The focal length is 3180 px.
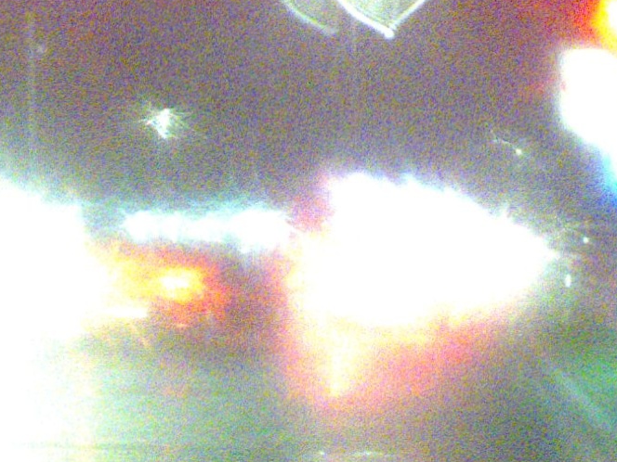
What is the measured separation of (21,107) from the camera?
38666 mm

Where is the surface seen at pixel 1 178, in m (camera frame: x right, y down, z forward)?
(-3.72, -0.63, 38.78)

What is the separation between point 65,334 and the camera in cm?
4045

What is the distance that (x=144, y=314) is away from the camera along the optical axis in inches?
1587

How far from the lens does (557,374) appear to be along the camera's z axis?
2872cm

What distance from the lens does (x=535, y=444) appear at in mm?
28592

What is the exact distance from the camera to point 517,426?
94.2 feet

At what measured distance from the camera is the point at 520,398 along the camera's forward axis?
28.7 m

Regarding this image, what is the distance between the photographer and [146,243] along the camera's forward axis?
133ft

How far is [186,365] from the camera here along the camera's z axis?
132 feet
